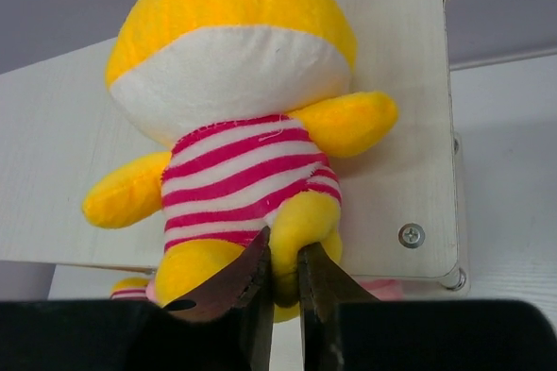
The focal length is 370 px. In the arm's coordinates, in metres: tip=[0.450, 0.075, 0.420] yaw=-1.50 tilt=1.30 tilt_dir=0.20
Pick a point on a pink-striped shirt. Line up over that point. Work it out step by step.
Pink-striped shirt: pixel (230, 173)
Where the gripper would land: (288, 233)
Gap right in the picture ≈ -0.016 m
Gap up in the picture ≈ 0.021 m
Picture right, in the arm's axes = (cos(yaw), sin(yaw)) = (cos(-1.50), sin(-1.50)) = (0.071, -0.997)
Picture up, in the arm's axes = (-sin(yaw), cos(yaw)) = (0.997, 0.071)
Move = gap right × picture right + gap up × picture up = -0.016 × (0.071, -0.997) + 0.021 × (0.997, 0.071) = (0.020, 0.017) m
New position = tip + move = (0.450, 0.075) + (0.020, 0.017) = (0.470, 0.092) m
Distance to move = √(0.020² + 0.017²) = 0.026 m
Lined up before moving (within 0.02 m)? 0.026 ≥ 0.02, so no
